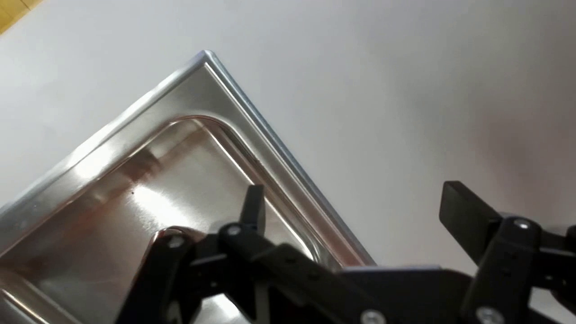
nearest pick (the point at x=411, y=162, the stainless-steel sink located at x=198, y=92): stainless-steel sink located at x=198, y=92
